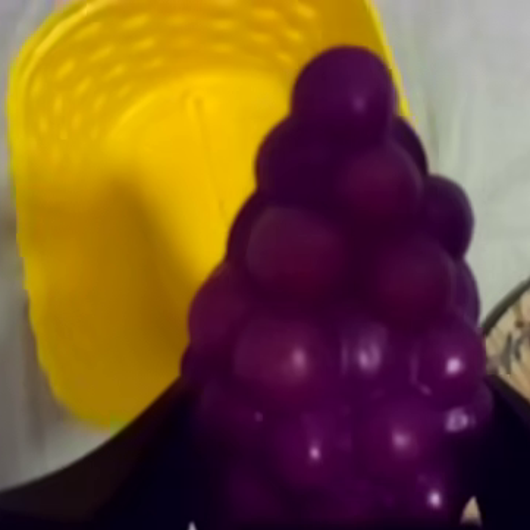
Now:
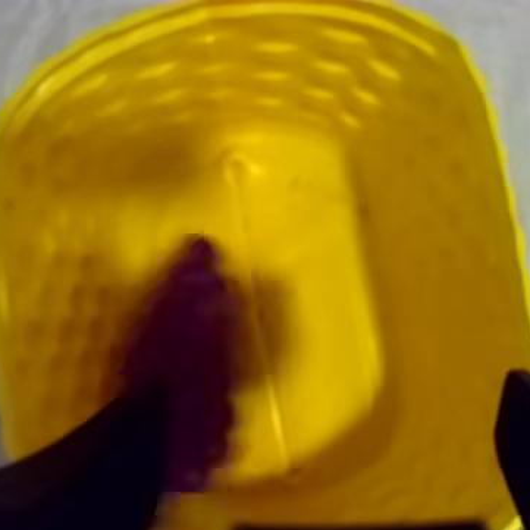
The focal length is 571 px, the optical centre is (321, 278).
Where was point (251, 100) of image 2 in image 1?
[206, 47]
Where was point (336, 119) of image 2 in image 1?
[274, 58]
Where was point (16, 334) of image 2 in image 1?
[34, 203]
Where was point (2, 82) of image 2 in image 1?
[6, 55]
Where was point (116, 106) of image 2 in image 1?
[104, 52]
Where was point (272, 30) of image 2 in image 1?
out of view
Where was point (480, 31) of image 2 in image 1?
out of view
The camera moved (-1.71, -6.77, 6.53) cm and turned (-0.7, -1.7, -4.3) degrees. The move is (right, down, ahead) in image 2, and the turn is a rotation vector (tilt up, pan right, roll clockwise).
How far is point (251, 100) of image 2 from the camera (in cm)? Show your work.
Same point in image 1: (206, 47)
Lens distortion: too large to triangulate
Depth ~ 26.8 cm
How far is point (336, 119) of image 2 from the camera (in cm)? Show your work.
Same point in image 1: (274, 58)
Lens distortion: too large to triangulate
Depth ~ 28.0 cm
